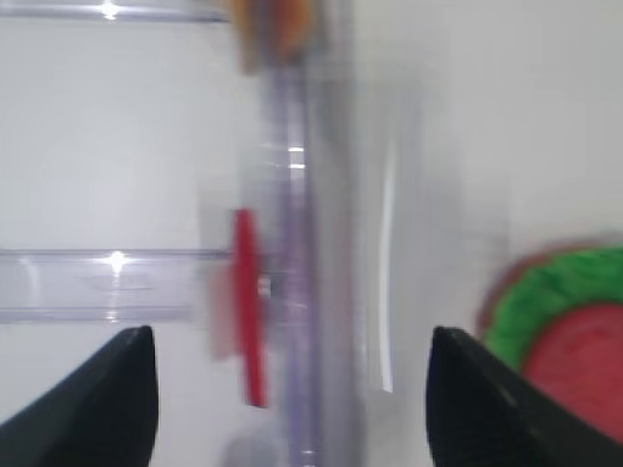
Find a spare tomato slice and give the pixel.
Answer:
(249, 307)

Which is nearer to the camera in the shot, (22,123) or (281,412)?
(22,123)

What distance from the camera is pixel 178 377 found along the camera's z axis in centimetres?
29.5

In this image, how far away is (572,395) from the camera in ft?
0.930

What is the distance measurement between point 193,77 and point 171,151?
0.036m

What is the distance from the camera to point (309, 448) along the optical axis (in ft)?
1.010

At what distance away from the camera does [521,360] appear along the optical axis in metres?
0.290

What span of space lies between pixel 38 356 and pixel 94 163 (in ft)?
0.317

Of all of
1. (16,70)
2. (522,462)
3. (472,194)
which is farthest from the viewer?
(472,194)

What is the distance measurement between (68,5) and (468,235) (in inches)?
8.45

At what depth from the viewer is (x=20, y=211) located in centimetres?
27.3

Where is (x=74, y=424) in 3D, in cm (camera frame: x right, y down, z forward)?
(-3.2, 2.6, 8.1)

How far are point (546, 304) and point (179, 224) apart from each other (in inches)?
6.94

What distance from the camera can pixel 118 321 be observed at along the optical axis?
28.7 cm

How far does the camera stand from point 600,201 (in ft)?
0.982

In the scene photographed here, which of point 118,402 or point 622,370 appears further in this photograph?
point 622,370

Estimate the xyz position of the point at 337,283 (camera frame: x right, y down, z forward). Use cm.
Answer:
(1.2, 2.4, 29.3)

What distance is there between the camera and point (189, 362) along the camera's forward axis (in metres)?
0.294
